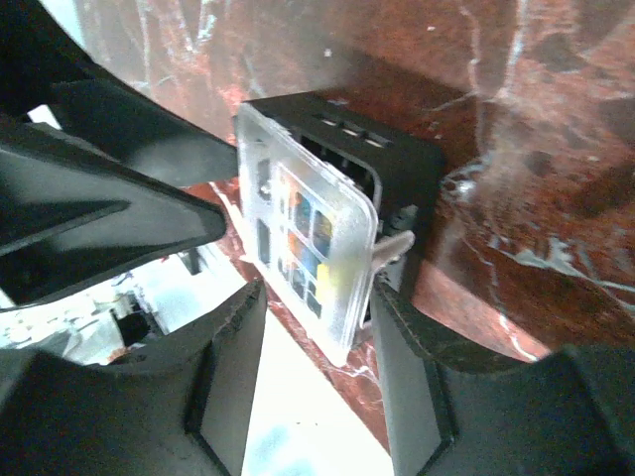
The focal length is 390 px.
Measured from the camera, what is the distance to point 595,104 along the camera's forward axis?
94 mm

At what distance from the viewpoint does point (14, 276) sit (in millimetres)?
134

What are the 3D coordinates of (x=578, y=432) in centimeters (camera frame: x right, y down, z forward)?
(2.4, 1.7, 3.5)

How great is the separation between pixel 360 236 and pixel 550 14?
74mm

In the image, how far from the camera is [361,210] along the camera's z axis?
4.53 inches

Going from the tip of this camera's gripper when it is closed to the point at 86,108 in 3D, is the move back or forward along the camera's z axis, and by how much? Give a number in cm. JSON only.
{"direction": "forward", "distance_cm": 2.0}

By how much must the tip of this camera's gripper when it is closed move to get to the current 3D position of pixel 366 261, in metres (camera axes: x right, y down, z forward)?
(0.020, -0.012, -0.027)

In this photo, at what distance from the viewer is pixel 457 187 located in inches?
5.24

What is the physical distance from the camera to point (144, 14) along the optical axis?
319 millimetres

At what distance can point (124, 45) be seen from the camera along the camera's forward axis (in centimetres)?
39.6

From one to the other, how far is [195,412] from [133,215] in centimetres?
8.7

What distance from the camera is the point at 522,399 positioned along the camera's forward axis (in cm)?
4.4

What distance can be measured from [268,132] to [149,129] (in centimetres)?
6.7

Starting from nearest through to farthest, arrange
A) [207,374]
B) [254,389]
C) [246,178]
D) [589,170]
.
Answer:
[207,374]
[589,170]
[254,389]
[246,178]

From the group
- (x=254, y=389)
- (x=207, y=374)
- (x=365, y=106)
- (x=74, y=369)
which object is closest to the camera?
(x=74, y=369)

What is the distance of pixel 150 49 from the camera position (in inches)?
13.21

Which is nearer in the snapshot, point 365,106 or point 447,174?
point 447,174

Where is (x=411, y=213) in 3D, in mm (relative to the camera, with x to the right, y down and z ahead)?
(31, -10, 134)

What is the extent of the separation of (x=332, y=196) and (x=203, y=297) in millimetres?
395

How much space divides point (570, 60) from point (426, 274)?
0.089m

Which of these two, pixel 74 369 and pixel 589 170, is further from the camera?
pixel 589 170

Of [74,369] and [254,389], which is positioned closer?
[74,369]

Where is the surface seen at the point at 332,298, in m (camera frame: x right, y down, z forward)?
(0.005, 0.022, 0.147)

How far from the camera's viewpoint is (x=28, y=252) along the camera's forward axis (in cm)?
13.7

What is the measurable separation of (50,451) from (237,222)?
27.4cm

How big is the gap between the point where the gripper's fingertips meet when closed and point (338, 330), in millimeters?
21

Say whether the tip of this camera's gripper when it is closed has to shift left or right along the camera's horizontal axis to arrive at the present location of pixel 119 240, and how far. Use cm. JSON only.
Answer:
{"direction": "left", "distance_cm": 6.6}
